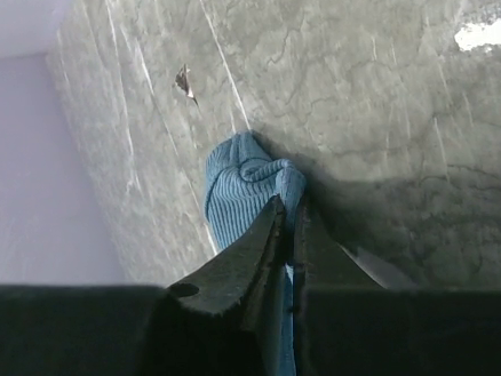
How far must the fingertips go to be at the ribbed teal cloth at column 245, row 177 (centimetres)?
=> 2.0 centimeters.
